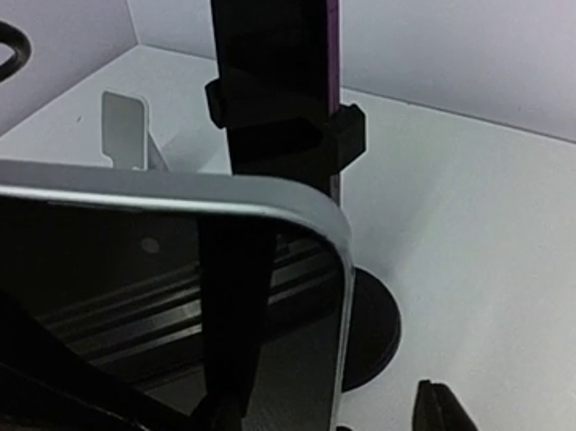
Tearing strips off a print of this image starting at its top, which of the purple phone seen at column 275, row 45 or the silver-rimmed phone seen at column 146, row 300 is torn away first?
(A) the purple phone (B) the silver-rimmed phone
A
At a constant speed, which of the silver-rimmed phone seen at column 146, row 300 or the purple phone seen at column 275, row 45 would the camera reach later if heading straight for it?
(A) the purple phone (B) the silver-rimmed phone
A
Sorting objects by depth in ascending order, with depth measured from the camera, which comes first, the purple phone seen at column 275, row 45 or the silver-rimmed phone seen at column 146, row 300?
(A) the silver-rimmed phone (B) the purple phone
A
